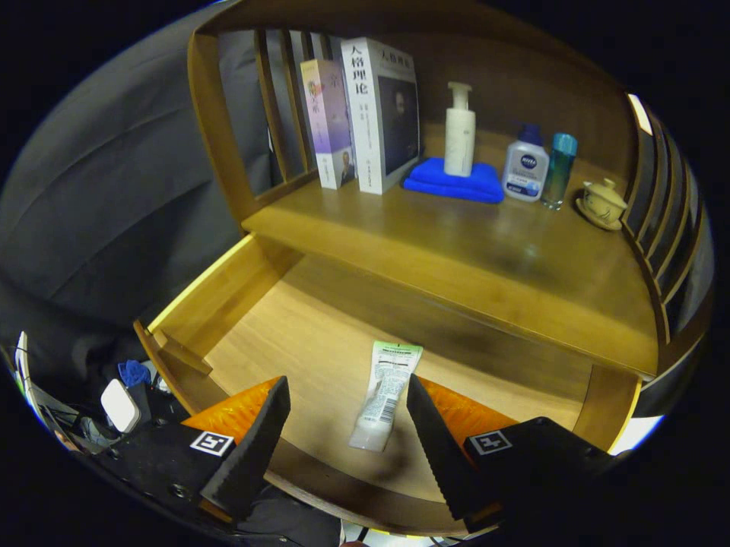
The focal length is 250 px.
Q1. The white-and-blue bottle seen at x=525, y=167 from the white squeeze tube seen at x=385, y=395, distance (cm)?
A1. 36.4 cm

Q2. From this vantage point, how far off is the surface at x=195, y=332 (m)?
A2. 0.245 m

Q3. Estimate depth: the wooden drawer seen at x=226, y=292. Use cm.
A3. 27.7 cm

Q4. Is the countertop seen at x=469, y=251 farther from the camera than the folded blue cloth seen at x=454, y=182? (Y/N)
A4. N

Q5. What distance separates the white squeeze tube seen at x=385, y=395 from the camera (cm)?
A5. 21.4 cm

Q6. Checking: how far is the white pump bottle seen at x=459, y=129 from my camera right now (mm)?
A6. 273 mm

